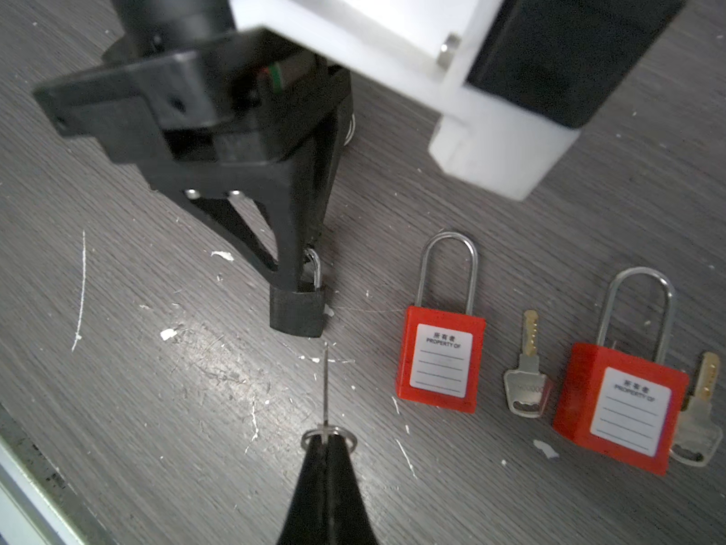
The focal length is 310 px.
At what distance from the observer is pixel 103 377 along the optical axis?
186 millimetres

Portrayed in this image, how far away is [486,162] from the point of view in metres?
0.083

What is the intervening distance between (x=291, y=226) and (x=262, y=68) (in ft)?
0.158

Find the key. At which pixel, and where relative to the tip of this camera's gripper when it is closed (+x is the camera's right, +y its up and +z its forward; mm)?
(325, 386), offset (-11, -13, 87)

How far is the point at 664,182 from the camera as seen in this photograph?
18.6cm

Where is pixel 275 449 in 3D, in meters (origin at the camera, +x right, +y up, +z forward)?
(-0.054, -0.100, 0.178)

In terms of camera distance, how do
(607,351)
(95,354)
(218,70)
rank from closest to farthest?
(218,70), (607,351), (95,354)

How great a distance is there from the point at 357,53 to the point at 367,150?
131 millimetres

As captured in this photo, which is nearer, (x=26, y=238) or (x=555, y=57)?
(x=555, y=57)

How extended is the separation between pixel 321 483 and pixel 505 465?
0.469 ft

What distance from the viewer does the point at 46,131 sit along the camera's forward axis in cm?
20.6

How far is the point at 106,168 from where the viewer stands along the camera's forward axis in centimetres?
20.1

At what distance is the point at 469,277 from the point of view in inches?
7.03

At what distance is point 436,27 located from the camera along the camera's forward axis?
66mm

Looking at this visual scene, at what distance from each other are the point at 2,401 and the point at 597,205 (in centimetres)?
40.4

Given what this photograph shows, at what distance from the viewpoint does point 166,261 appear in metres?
0.192

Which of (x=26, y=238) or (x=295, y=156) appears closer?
(x=295, y=156)

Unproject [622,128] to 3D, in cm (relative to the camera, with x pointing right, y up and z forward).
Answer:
(14.3, 7.5, 19.0)
